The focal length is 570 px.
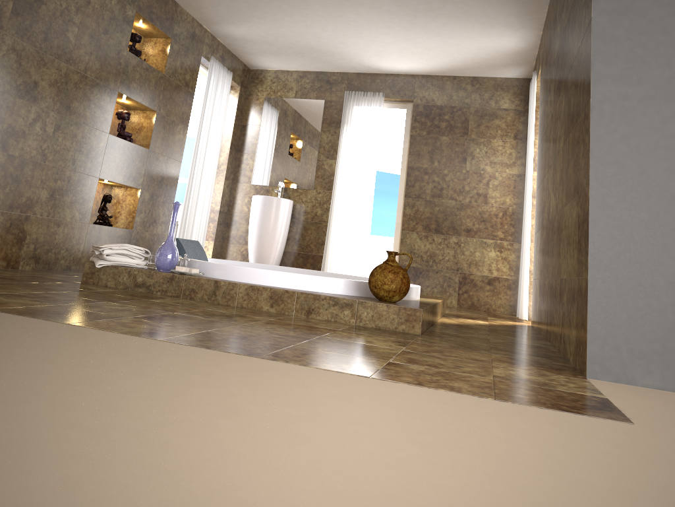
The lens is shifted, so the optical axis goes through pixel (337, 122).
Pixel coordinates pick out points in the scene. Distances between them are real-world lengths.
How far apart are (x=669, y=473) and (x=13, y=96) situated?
3.81 metres

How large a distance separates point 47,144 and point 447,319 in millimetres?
3077

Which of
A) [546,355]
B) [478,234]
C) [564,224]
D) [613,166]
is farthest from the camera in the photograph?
[478,234]

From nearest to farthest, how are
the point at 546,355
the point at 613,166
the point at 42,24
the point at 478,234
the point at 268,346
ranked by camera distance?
1. the point at 268,346
2. the point at 613,166
3. the point at 546,355
4. the point at 42,24
5. the point at 478,234

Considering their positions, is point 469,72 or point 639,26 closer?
point 639,26

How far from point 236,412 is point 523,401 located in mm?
824

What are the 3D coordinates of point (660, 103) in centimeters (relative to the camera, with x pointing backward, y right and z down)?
(-226, 128, -7)

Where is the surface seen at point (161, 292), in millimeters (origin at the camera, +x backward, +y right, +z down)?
(-3220, -993, 962)

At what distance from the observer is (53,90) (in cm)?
396

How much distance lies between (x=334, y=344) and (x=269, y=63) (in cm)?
499

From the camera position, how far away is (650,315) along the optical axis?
6.82 ft

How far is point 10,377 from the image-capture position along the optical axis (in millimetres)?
1124

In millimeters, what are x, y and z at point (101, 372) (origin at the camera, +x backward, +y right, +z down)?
(-1259, -521, 552)

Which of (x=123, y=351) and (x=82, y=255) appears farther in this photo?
(x=82, y=255)

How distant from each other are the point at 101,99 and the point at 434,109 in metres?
3.53

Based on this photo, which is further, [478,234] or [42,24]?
[478,234]

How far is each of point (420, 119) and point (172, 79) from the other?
8.94 feet

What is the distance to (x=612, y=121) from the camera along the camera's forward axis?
7.50ft

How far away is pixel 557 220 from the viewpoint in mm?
3213

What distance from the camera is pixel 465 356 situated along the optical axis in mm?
2233

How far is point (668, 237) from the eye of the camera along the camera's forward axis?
2.13m

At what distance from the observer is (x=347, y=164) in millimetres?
6490

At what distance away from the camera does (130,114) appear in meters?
4.94
